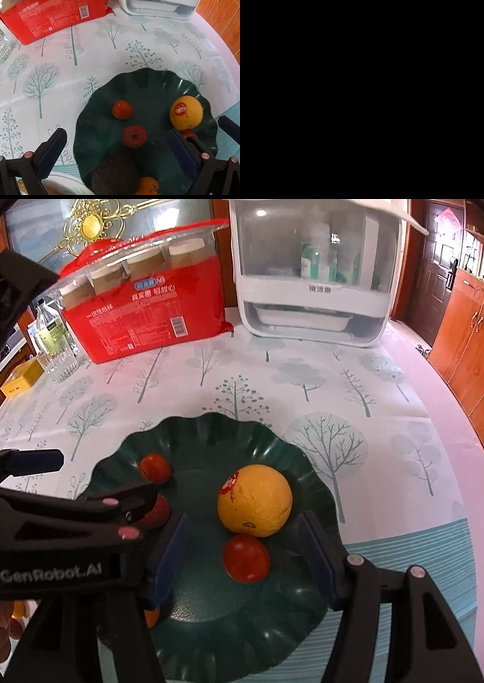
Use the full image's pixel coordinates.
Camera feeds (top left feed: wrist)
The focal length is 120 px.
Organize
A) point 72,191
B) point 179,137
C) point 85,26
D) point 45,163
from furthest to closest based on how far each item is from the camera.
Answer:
point 85,26 → point 72,191 → point 179,137 → point 45,163

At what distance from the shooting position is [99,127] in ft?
0.578

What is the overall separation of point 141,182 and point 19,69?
356 millimetres

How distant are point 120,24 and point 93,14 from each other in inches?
3.24

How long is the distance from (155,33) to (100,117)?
0.816 ft

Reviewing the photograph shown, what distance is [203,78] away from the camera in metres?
0.228

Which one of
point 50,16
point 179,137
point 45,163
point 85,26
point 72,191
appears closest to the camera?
point 45,163

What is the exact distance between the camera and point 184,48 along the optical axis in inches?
10.11

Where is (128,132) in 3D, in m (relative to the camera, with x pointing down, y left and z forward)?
(0.046, -0.012, 0.157)

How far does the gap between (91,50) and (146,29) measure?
157mm

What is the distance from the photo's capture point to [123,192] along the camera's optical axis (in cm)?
10.7

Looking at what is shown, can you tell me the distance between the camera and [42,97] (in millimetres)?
202

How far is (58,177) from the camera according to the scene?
15.3cm

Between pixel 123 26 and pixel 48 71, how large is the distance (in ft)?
0.705

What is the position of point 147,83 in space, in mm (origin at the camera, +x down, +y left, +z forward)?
(-24, -46, 200)

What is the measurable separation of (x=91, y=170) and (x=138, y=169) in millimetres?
69

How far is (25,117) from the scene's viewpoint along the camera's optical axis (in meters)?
0.186

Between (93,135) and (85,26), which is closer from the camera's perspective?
(93,135)

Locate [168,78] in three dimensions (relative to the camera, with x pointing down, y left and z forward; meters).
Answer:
(-0.033, -0.086, 0.199)

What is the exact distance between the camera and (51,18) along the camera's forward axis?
0.217 metres

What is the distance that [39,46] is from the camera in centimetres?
25.0

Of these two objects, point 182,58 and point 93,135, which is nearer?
point 93,135

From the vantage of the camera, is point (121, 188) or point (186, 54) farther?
point (186, 54)
